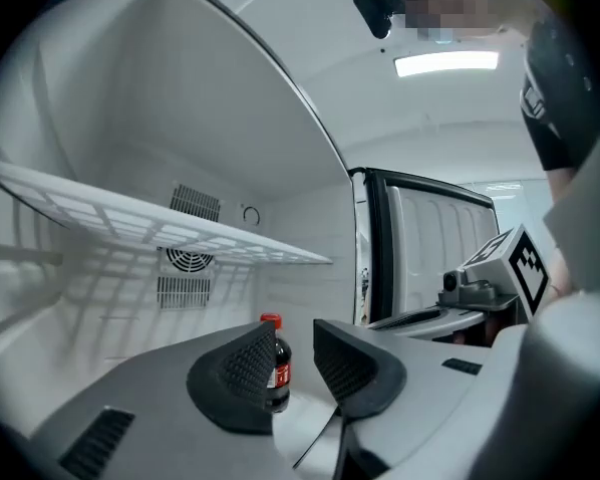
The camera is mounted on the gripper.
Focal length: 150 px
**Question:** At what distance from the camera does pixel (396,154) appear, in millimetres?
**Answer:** Pixel (396,154) sits about 2054 millimetres away.

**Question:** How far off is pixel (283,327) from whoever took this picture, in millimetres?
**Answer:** Pixel (283,327) sits about 285 millimetres away.

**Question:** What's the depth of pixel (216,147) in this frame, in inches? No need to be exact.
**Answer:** I'd say 7 inches.

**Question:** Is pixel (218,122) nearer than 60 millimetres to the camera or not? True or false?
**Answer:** False

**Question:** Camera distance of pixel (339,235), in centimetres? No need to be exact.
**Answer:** The camera is 27 centimetres from pixel (339,235).

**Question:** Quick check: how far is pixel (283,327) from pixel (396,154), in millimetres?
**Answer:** 2865 millimetres or so.

